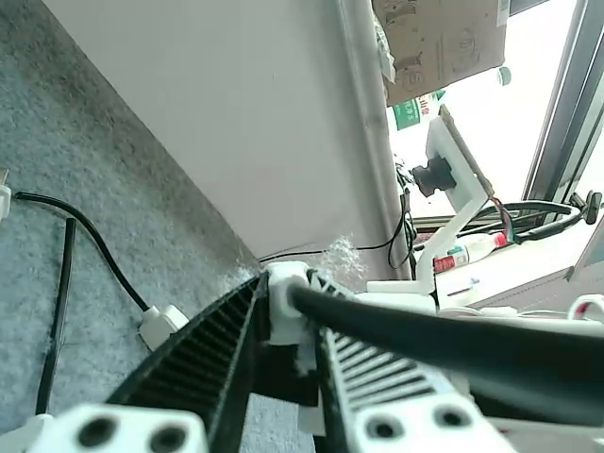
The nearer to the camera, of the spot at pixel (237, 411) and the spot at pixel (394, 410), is the spot at pixel (394, 410).
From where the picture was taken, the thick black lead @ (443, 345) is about 0.076m away.
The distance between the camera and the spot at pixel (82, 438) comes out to 0.068m.
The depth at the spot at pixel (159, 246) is 0.396m.
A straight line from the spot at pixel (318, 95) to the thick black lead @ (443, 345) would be 0.477m long.
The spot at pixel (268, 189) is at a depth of 0.616m.
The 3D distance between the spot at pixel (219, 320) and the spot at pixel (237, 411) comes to 0.023m.
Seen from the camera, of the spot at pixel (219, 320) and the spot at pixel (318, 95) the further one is the spot at pixel (318, 95).
